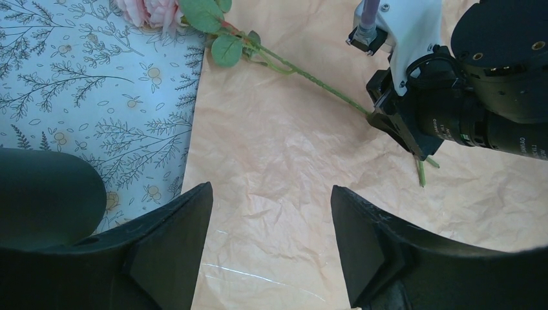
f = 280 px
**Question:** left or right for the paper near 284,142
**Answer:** right

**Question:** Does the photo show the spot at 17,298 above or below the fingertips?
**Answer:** below

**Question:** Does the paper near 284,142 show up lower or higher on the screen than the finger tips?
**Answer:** higher

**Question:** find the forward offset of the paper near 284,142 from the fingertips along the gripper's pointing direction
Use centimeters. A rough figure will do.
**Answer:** 14 centimeters

